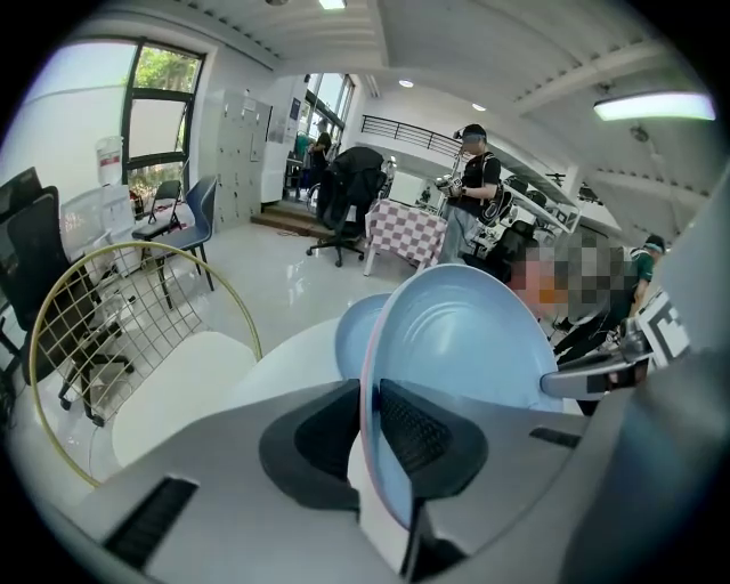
range to the held plate: 5.6 inches
the spot at (457, 274) camera range: 5.6 inches
